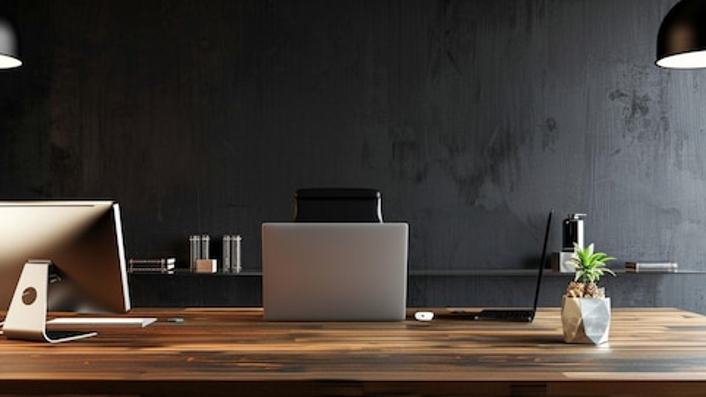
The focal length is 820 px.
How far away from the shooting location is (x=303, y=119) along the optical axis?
166 inches

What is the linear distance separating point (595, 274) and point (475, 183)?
2090mm

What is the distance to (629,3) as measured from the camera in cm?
422

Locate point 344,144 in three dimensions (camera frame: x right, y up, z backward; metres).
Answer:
(-0.04, 0.28, -4.21)

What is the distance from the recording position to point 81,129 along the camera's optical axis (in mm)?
4189

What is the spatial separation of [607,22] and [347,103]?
55.0 inches

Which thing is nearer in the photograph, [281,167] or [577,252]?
[577,252]

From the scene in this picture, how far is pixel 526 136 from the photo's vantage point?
420 centimetres

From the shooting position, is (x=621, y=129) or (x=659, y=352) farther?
(x=621, y=129)

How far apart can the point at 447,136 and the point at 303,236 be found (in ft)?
6.14

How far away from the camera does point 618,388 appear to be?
159 centimetres

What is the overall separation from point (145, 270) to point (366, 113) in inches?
53.5

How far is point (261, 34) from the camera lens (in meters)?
4.22

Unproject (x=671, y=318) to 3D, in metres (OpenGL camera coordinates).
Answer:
(1.04, -0.39, -2.68)

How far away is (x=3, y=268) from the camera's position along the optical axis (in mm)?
2303

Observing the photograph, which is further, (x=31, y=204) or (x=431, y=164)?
(x=431, y=164)

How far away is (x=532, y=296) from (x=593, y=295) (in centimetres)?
213

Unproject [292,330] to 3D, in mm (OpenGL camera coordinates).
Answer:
(-176, -381, -2370)

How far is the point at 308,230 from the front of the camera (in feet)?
8.21

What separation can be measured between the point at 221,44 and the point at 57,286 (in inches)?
86.8

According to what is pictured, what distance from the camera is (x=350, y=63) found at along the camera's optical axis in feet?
13.8
